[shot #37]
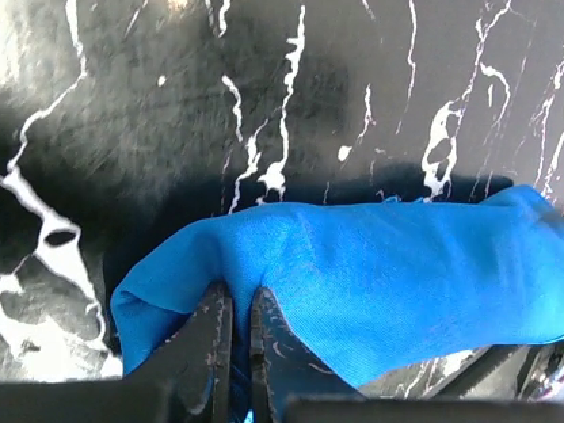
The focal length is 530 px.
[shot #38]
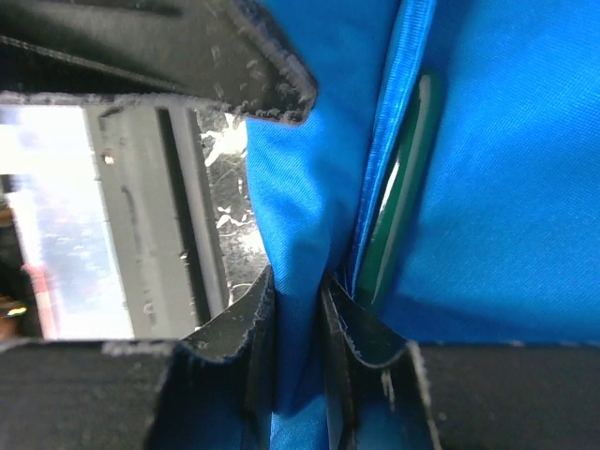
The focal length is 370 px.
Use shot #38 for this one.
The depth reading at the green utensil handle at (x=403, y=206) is 11.4 centimetres.
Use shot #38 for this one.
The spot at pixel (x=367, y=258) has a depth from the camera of 12.2 centimetres.
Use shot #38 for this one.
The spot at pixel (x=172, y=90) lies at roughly 8.4 centimetres from the camera.
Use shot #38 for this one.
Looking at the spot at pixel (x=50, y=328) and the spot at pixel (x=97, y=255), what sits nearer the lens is the spot at pixel (x=97, y=255).
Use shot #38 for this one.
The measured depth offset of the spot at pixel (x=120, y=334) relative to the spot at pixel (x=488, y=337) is 23.6 centimetres.
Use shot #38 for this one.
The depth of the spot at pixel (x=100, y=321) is 38.3 centimetres.
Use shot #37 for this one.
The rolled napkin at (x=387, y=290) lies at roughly 17.4 centimetres from the camera.
